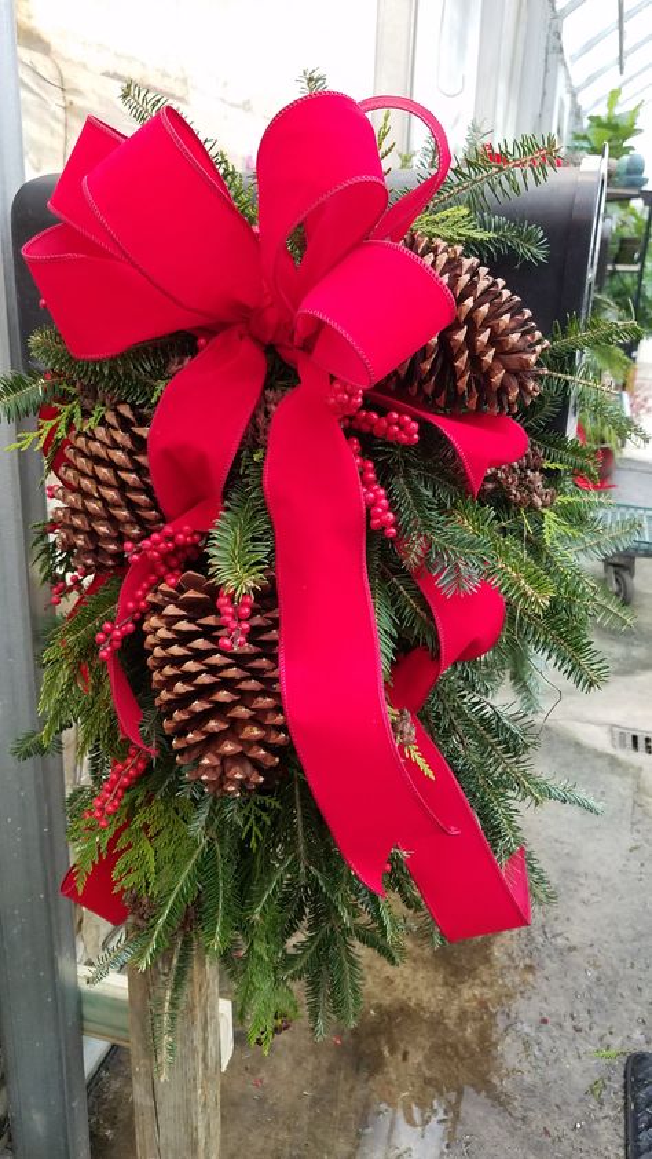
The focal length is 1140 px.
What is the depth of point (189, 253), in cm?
73.4
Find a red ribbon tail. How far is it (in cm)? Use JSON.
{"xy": [462, 862], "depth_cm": 89.6}
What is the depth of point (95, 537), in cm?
80.2
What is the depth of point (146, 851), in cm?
87.5
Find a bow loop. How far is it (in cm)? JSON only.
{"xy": [317, 189], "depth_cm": 70.3}
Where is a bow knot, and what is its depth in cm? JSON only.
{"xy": [271, 324], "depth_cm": 78.1}
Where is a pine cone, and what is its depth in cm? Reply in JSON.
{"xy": [218, 687], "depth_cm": 73.8}
